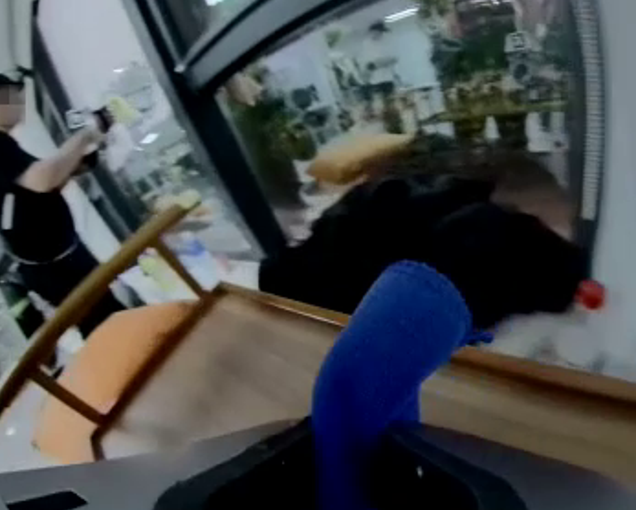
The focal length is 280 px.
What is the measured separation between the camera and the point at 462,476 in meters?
0.052

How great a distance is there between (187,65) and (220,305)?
688 millimetres

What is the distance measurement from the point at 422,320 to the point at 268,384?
19.3 cm

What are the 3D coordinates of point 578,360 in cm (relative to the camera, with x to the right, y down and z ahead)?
(31.5, 12.2, 23.7)

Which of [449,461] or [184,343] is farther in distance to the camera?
[184,343]

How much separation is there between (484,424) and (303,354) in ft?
0.525

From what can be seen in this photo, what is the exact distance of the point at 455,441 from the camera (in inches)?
2.76

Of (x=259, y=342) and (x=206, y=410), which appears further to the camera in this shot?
(x=259, y=342)

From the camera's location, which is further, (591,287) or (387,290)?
(591,287)

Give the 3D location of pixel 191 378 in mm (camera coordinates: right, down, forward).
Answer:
(-146, 136, 284)

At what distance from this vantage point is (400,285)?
93 millimetres

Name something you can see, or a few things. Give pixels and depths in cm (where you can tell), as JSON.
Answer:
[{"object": "cloth", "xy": [365, 415], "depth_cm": 7.9}, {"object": "person", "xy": [22, 208]}]

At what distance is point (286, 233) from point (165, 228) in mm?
673

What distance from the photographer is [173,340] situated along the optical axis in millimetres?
353

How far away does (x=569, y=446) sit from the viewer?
9.4 centimetres

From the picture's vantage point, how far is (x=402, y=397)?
0.265ft

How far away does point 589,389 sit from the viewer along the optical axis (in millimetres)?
103

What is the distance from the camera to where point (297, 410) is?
0.654 ft
